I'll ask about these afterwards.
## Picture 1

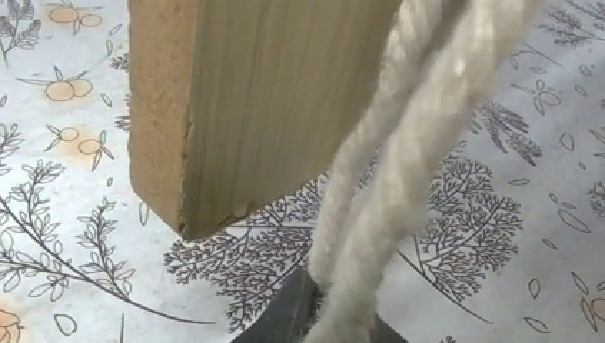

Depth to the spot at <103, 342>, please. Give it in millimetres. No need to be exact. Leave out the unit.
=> 147
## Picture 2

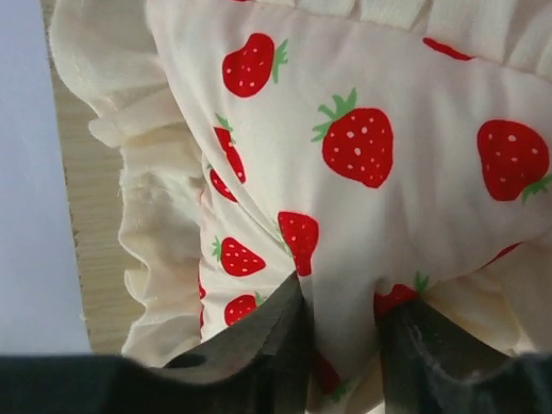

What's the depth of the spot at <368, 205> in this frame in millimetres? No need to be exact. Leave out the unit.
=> 101
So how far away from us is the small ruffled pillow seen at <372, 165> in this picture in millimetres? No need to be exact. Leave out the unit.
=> 101
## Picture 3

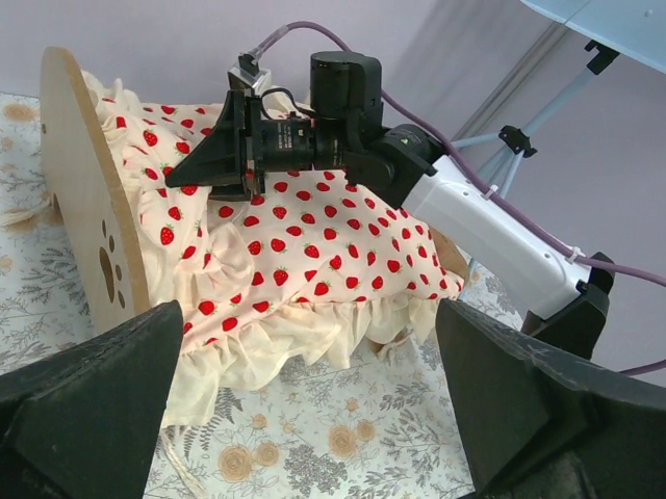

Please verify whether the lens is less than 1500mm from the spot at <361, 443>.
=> yes
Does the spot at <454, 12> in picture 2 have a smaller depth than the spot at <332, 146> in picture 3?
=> yes
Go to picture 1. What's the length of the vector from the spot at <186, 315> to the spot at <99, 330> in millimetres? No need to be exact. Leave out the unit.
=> 21
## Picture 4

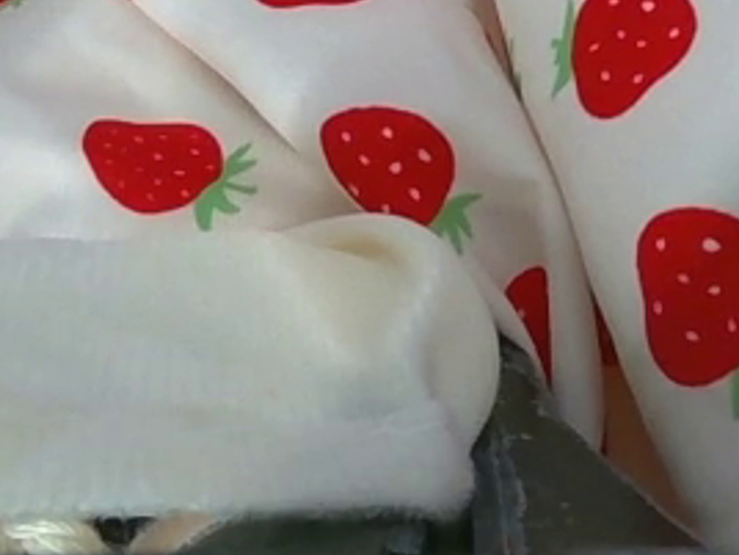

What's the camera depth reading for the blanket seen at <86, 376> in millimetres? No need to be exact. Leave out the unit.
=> 91
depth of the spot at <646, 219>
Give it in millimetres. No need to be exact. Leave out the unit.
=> 121
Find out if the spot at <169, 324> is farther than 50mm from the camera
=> yes
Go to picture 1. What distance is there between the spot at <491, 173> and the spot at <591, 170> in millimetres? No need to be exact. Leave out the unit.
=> 36
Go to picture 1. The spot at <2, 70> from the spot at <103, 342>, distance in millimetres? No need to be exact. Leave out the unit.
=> 116
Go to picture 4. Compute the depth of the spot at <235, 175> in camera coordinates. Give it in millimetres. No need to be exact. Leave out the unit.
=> 146
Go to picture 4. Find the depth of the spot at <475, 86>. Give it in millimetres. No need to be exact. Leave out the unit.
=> 143
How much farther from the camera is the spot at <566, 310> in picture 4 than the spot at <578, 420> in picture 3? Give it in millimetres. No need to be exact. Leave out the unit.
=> 61
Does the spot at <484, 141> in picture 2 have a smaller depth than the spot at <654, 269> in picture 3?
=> yes
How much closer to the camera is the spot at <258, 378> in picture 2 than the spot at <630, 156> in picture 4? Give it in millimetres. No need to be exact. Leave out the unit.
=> 59
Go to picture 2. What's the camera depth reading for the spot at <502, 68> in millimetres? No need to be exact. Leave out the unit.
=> 97
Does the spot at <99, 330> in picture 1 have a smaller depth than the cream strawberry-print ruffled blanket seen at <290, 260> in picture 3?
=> yes
